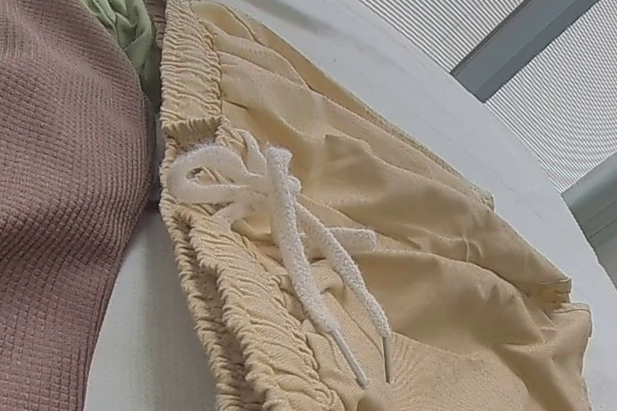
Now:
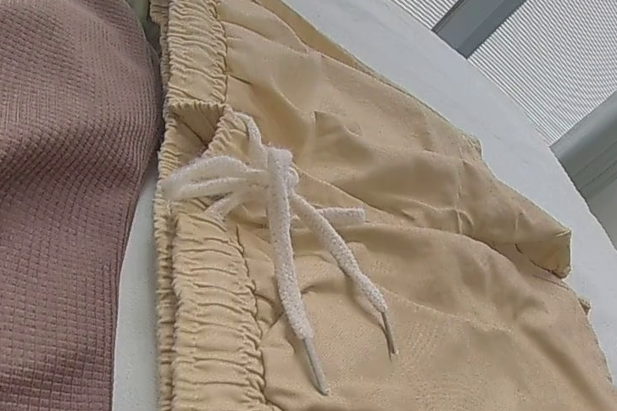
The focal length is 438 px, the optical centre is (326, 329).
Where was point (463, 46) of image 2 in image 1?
[479, 91]
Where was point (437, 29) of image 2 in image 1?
[455, 72]
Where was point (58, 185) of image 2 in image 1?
[27, 265]
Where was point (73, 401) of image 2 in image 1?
out of view
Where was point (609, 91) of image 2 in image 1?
out of view
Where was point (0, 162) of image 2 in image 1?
out of view
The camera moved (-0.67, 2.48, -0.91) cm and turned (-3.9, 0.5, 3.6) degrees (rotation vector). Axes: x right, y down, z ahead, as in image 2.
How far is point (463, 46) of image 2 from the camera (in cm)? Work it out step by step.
Match in image 1: (479, 91)
Lens distortion: too large to triangulate
Depth ≈ 124.7 cm
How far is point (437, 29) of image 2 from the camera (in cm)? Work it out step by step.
Match in image 1: (455, 72)
Lens distortion: too large to triangulate
Depth ≈ 126.9 cm
